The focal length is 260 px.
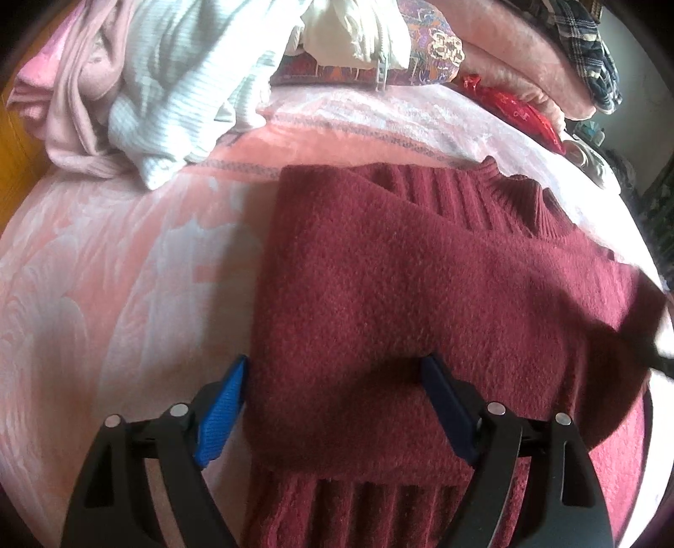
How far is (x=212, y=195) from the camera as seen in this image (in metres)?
0.19

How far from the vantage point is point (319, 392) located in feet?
0.34

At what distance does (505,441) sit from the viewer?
0.05m

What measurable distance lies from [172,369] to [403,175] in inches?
8.36

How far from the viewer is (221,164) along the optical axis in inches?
8.26

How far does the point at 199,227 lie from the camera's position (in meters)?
0.17

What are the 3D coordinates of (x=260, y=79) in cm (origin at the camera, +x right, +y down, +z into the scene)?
(-7.5, -20.5, 19.0)

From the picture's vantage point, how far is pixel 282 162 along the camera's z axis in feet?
0.69

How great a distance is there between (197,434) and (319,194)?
13.1 centimetres

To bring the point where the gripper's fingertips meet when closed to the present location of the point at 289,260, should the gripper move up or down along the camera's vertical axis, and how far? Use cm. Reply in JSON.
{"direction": "up", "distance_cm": 4.7}

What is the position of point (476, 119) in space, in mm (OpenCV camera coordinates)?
(254, -302, 346)

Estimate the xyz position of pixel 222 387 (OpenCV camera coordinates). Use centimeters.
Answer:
(-4.2, 3.8, 8.5)

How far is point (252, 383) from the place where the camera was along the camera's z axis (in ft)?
0.34

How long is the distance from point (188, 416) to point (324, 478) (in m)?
0.07

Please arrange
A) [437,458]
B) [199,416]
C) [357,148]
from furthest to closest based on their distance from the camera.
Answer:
[357,148] > [437,458] > [199,416]

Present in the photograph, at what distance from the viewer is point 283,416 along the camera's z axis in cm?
9.7

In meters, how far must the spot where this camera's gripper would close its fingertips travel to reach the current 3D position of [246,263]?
0.08

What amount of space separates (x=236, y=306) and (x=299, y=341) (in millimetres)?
59

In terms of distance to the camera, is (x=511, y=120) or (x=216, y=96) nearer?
(x=216, y=96)

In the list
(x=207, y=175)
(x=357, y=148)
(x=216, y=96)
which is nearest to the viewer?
(x=216, y=96)

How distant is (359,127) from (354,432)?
0.29m

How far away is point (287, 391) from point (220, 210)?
0.15m

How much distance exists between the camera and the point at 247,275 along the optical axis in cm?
15.6

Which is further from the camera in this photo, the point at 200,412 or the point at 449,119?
the point at 449,119

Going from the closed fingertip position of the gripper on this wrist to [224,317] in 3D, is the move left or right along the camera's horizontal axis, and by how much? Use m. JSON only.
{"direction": "left", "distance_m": 0.065}

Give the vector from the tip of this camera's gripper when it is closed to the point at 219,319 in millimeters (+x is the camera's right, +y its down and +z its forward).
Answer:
(-68, -15, 10)

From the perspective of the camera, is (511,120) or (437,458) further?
(511,120)
